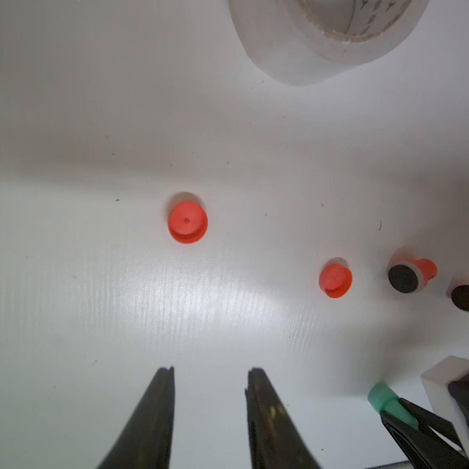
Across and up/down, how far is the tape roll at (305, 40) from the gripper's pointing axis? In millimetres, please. 44 millimetres to the right, then 109 millimetres up
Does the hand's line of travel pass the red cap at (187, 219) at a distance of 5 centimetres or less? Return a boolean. True
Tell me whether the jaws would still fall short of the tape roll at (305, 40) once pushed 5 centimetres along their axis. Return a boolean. True
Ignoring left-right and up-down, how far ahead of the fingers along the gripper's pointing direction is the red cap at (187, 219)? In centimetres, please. Approx. 9.7 centimetres
